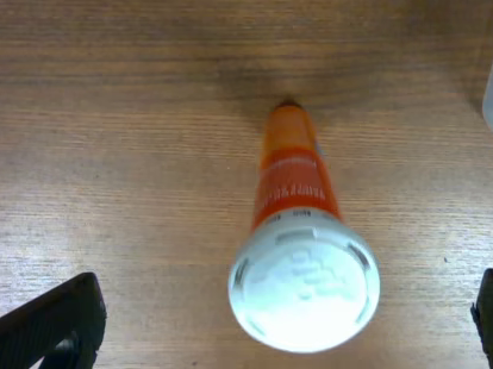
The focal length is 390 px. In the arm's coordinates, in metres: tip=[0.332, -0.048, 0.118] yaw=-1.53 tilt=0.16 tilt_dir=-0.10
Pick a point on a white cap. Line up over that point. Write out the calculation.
White cap: pixel (305, 279)
Going straight down, the gripper lands at: (289, 292)
Offset right in the image ≈ 0.003 m
Offset up in the image ≈ 0.012 m
Image right, in the arm's axes = (cos(yaw), sin(yaw)) = (cos(-1.53), sin(-1.53)) = (0.041, -0.999)
Image up, in the arm's axes = (-sin(yaw), cos(yaw)) = (0.999, 0.041)
Move = offset right * image right + offset up * image up = 0.003 * (0.041, -0.999) + 0.012 * (0.999, 0.041) = (0.012, -0.003) m
Target = tip + move = (0.332, -0.048) + (0.012, -0.003) = (0.344, -0.051) m
Length of the move = sqrt(0.012^2 + (-0.003)^2) = 0.012 m
Lined up to begin with (within 0.02 m)? 0.012 < 0.02, so yes
